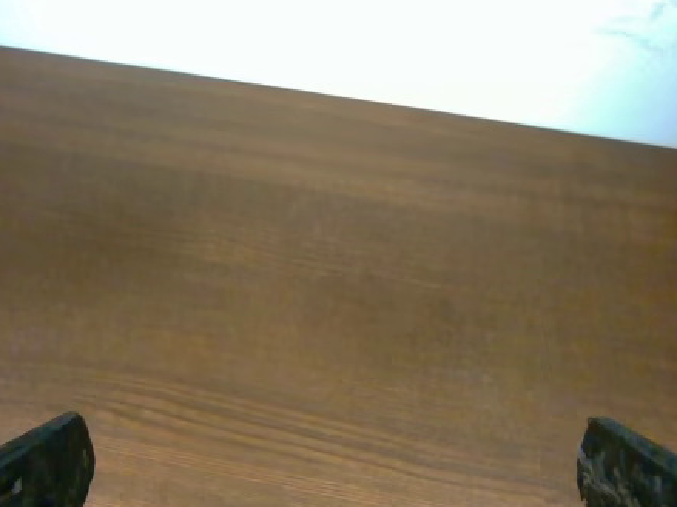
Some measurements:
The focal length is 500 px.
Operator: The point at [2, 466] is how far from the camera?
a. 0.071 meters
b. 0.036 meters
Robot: a
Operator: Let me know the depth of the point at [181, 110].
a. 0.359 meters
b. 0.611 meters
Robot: b
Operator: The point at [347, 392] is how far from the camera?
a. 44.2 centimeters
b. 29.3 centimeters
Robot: a
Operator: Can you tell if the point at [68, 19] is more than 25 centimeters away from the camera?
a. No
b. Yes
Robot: b
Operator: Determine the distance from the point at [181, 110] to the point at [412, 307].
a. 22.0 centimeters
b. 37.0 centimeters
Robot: b
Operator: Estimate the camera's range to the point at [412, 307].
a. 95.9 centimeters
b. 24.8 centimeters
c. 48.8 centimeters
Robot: c
